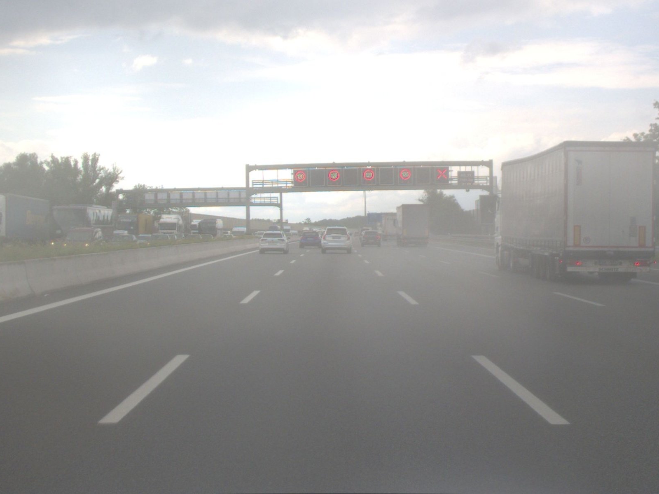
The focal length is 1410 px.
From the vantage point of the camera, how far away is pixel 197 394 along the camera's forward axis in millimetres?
13140

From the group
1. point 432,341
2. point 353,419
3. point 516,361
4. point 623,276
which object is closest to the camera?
point 353,419

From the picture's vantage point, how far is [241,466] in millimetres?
9146

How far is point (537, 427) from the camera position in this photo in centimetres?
1099

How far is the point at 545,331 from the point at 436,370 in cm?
631

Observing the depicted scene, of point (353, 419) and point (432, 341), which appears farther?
point (432, 341)

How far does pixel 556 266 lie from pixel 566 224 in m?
4.55

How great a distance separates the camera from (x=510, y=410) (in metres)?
12.1

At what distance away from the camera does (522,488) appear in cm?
835

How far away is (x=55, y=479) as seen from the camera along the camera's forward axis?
28.5 ft

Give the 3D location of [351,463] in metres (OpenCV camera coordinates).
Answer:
(0.15, 1.41, 9.25)

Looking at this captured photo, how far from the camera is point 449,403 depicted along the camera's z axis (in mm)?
12581

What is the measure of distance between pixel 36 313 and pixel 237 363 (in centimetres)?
983

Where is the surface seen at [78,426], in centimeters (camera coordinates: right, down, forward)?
(-196, 139, 1104)

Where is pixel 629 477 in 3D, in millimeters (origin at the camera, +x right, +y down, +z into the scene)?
(1882, 1436, 8845)

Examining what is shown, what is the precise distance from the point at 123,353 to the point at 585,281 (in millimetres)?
22831

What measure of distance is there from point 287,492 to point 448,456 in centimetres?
172

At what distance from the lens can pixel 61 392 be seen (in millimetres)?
13266

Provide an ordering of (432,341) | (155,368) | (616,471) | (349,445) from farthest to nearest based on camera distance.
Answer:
(432,341)
(155,368)
(349,445)
(616,471)

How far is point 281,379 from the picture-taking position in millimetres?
14697

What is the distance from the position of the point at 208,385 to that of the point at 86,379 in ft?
4.20

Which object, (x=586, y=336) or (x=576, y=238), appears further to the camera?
(x=576, y=238)

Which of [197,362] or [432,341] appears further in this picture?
[432,341]
